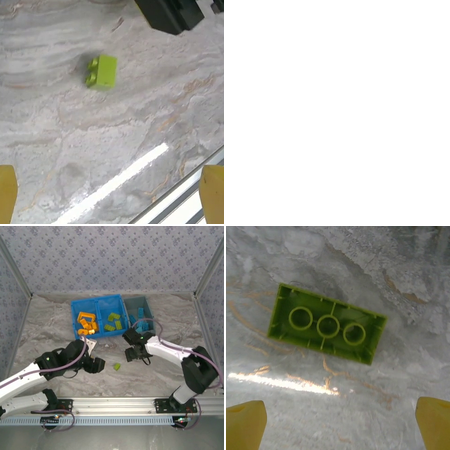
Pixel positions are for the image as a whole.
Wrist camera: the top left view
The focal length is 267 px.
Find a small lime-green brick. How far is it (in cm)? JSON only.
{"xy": [101, 70], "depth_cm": 26.6}
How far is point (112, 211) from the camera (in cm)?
27.5
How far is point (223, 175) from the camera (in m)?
0.08
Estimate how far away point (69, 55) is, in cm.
29.1
